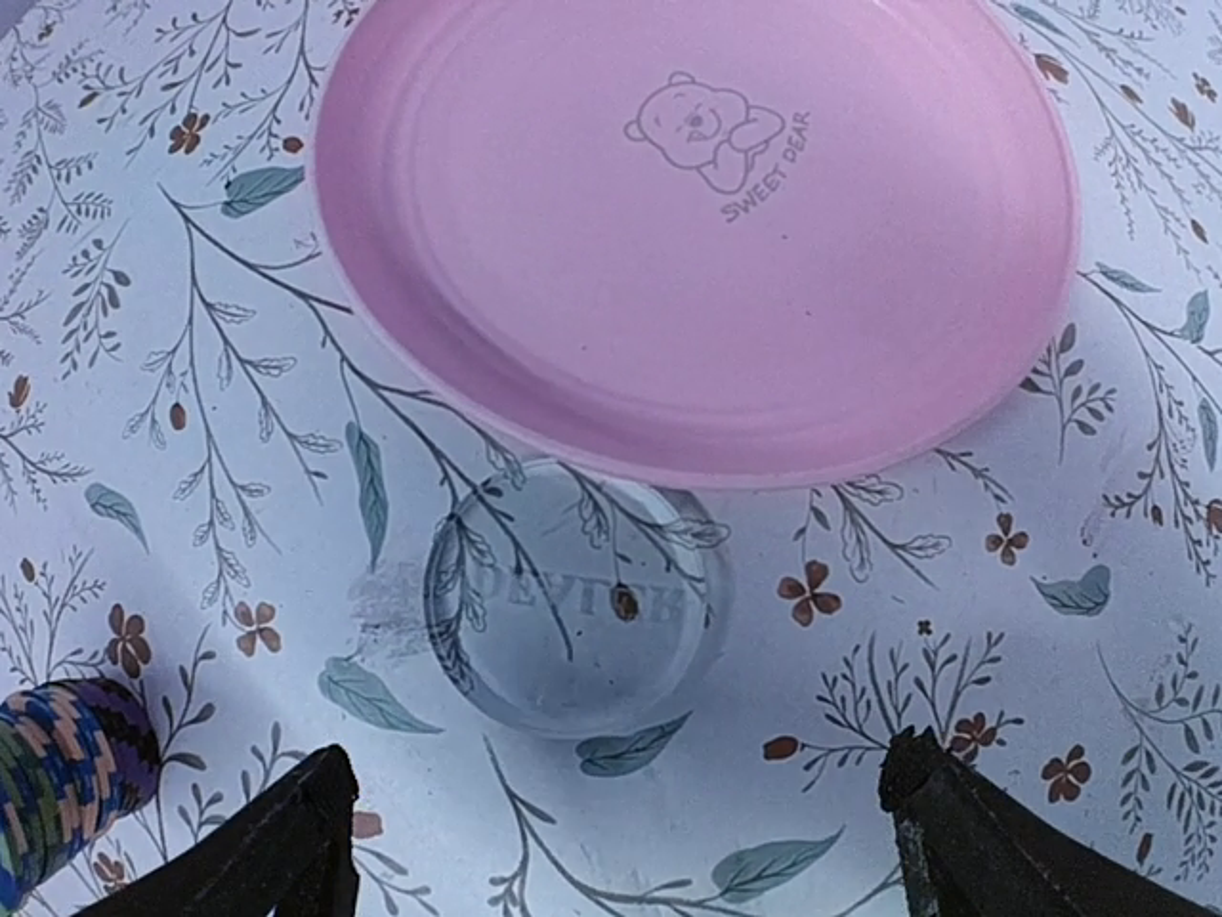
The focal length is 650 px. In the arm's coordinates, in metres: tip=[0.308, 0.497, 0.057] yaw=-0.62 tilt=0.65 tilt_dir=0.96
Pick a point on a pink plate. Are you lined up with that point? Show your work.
Pink plate: at (701, 243)
Where the gripper would land if lowered straight down: (625, 733)
Offset right in the image ≈ 0.022 m
Offset up in the image ≈ 0.113 m
Image right, in the arm's axes = (cos(yaw), sin(yaw)) = (cos(-0.62), sin(-0.62)) = (0.814, -0.581)
Image up, in the arm's axes = (-sin(yaw), cos(yaw)) = (0.581, 0.814)
Move = offset right · image right + offset up · image up = 0.022 · (0.814, -0.581) + 0.113 · (0.581, 0.814) = (0.084, 0.079) m
Goal = tip + move = (0.308, 0.497) + (0.084, 0.079) = (0.392, 0.576) m
Distance to move = √(0.084² + 0.079²) = 0.115 m
Lined up (within 0.02 m)? 0.115 ≥ 0.02, so no
